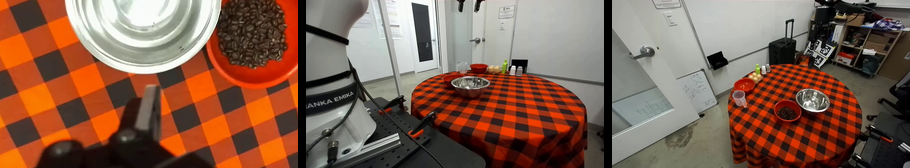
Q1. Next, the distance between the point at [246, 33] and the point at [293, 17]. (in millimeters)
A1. 82

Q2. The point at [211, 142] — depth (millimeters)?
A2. 599

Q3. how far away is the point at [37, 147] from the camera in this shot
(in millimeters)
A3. 596

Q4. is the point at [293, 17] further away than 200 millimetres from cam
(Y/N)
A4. Y

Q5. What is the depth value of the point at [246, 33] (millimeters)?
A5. 504

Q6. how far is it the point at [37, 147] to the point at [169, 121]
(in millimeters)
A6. 209

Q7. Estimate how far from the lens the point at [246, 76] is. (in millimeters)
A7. 541

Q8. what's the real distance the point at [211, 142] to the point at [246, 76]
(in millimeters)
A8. 130

